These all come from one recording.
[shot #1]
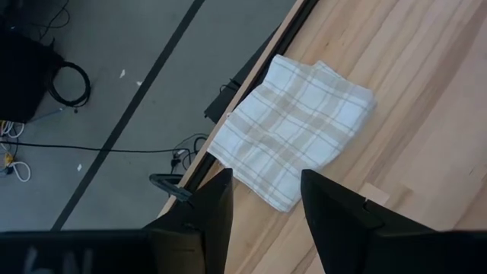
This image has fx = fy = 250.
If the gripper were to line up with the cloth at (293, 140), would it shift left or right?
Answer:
right
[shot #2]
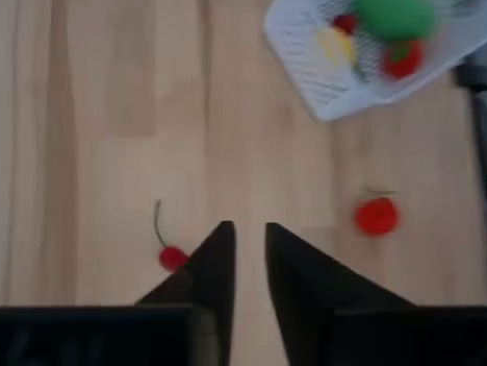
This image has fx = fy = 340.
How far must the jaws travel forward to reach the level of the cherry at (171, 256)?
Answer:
roughly 0.150 m
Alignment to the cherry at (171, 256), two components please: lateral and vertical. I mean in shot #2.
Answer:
left by 0.052 m, down by 0.101 m
